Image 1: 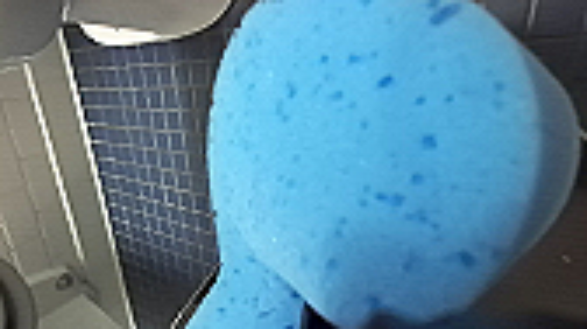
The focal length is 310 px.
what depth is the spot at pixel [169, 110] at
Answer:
0.719 m
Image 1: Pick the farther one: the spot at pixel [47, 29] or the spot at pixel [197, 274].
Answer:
The spot at pixel [197, 274]
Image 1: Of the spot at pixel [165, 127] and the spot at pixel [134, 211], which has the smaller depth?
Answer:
The spot at pixel [165, 127]
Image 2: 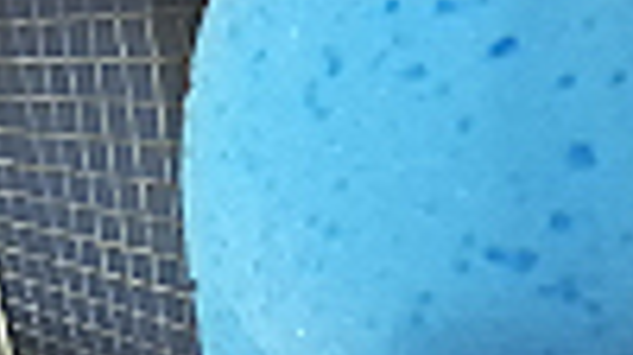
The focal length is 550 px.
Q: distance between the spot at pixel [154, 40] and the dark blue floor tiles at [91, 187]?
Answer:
0.249 m
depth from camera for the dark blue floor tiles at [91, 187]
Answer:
0.779 m
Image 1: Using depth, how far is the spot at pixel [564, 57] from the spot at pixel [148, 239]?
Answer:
1.006 m
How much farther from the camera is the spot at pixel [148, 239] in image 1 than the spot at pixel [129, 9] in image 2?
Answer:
0.273 m
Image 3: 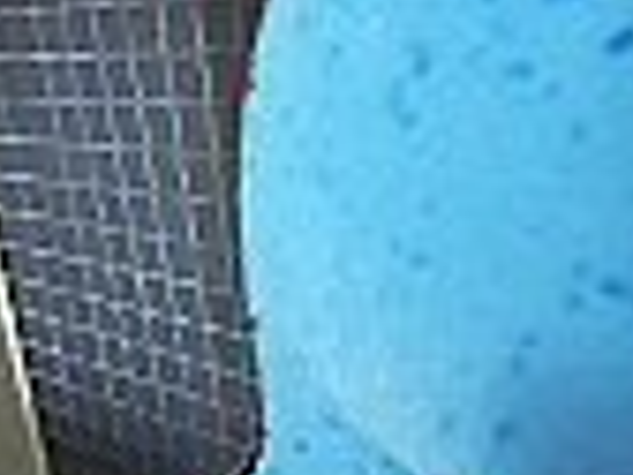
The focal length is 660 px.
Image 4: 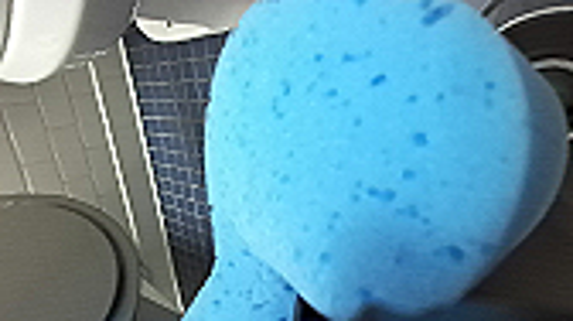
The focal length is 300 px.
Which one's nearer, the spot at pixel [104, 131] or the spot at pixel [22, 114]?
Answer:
The spot at pixel [22, 114]
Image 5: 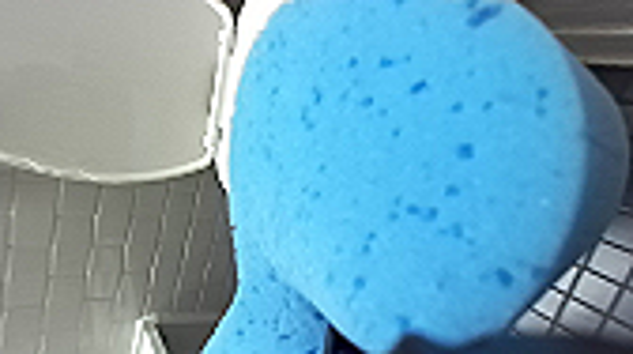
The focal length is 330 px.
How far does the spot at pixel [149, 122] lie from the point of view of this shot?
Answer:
0.576 m
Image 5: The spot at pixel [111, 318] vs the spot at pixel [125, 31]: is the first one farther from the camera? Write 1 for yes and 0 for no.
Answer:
1
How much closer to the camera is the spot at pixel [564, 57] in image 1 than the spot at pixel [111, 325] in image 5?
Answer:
0.562 m
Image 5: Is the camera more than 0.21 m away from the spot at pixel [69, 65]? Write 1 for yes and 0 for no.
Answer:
1
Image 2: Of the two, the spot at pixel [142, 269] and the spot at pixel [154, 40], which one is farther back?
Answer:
The spot at pixel [142, 269]
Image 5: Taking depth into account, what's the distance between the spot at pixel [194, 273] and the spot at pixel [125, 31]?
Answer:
0.711 m
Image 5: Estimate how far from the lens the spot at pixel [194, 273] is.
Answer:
1.011 m
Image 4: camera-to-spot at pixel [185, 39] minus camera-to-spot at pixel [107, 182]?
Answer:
-0.203 m
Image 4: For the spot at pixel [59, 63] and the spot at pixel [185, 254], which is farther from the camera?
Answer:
The spot at pixel [185, 254]
